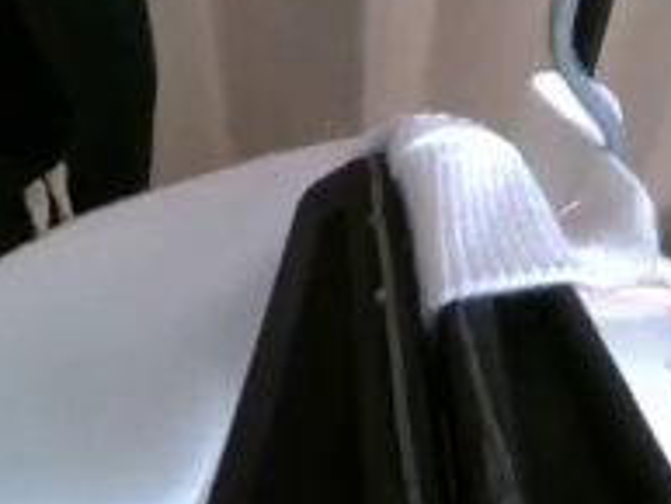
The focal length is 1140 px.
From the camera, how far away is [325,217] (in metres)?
0.12

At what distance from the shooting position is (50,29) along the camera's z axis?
508 mm

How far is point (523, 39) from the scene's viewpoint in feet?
3.13

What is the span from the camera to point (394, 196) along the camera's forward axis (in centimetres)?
11.9

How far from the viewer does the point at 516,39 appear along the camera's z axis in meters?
0.95

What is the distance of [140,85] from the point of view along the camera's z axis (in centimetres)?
57.5

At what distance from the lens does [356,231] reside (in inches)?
4.53
